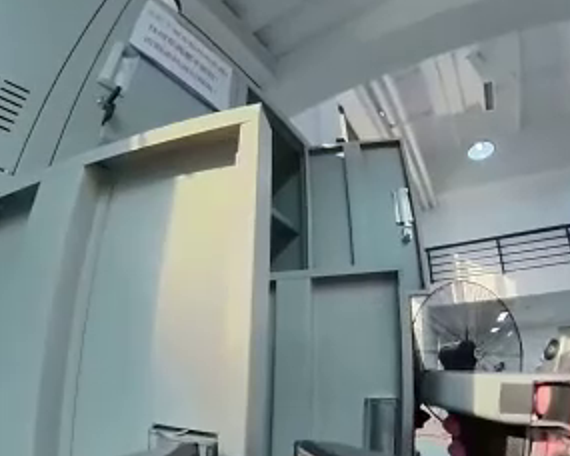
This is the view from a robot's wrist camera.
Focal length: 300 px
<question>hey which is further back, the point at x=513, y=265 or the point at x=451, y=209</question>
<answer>point at x=451, y=209</answer>
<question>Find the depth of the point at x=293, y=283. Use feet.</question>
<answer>1.2</answer>
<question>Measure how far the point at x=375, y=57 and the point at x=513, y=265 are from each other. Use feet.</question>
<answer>19.5</answer>
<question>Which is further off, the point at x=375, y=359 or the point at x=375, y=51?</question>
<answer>point at x=375, y=51</answer>
